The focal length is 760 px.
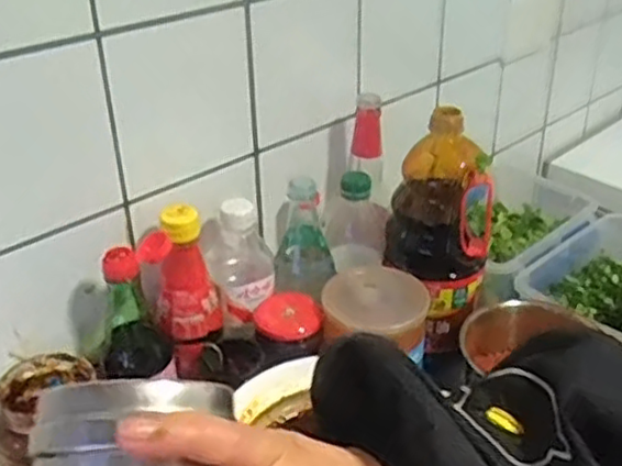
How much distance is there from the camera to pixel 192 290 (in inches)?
27.69

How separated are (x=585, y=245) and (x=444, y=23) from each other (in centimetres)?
36.4

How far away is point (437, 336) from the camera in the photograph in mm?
834

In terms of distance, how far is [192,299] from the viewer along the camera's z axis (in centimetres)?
70.5

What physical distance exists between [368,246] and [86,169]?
1.033ft

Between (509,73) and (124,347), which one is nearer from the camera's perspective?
(124,347)

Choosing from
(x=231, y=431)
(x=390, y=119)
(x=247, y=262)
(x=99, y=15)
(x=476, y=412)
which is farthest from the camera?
(x=390, y=119)

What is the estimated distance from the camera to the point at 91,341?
2.353ft

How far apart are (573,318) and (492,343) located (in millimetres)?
98

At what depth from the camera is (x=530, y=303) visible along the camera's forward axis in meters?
0.84

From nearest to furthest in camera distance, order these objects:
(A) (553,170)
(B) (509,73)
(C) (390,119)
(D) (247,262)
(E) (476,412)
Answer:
(E) (476,412) → (D) (247,262) → (C) (390,119) → (B) (509,73) → (A) (553,170)

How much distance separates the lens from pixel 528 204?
1192 mm

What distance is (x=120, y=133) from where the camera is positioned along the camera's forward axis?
0.66m

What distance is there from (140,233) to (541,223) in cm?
63.4

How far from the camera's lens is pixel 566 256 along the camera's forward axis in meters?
0.99

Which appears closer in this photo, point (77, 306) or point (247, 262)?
point (77, 306)

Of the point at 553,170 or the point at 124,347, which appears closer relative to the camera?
the point at 124,347

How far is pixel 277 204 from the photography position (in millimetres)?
830

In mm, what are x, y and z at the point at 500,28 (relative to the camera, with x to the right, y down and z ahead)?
(274, -297, 1076)

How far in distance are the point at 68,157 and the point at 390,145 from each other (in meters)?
0.52

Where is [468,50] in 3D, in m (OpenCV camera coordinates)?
(0.230, -0.268, 1.090)

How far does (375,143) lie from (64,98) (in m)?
0.34

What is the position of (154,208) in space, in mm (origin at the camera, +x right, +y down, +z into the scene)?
(-144, -23, 715)
